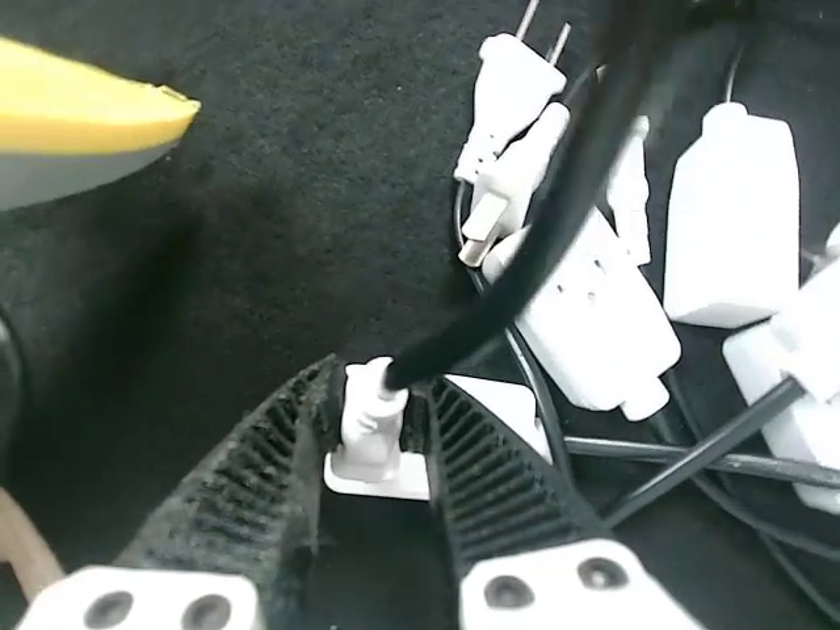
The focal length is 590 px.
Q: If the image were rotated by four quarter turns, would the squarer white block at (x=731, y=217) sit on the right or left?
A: Right.
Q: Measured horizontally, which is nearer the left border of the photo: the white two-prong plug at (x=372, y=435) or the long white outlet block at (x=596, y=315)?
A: The white two-prong plug.
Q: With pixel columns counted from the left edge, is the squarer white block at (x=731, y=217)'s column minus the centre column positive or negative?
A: Positive.
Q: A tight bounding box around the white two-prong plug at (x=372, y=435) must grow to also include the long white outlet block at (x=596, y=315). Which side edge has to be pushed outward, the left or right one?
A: Right.
